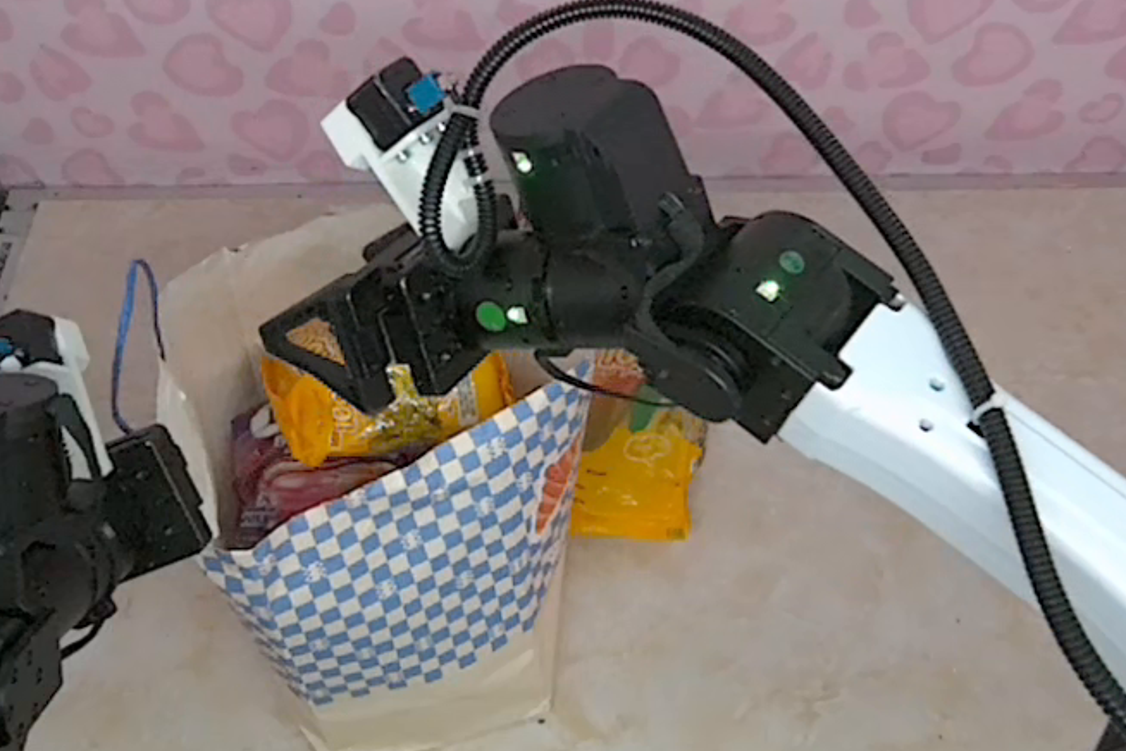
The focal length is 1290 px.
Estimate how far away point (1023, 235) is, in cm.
120.6
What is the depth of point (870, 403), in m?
0.490
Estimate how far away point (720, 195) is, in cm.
122.5
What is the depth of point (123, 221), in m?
1.212
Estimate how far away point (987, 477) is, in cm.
48.0
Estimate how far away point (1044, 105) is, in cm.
120.4
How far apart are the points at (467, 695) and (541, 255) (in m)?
0.365
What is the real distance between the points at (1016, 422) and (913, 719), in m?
0.492
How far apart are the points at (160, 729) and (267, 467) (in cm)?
20.2
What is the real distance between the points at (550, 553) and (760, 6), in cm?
54.1
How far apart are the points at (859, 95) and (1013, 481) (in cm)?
76.5
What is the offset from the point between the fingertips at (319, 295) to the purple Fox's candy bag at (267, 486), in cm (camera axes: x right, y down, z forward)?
-6.7, 12.8, 19.2
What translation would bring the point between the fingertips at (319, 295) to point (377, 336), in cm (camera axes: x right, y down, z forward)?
4.1, 1.9, -8.4
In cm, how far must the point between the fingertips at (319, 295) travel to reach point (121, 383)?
11.7
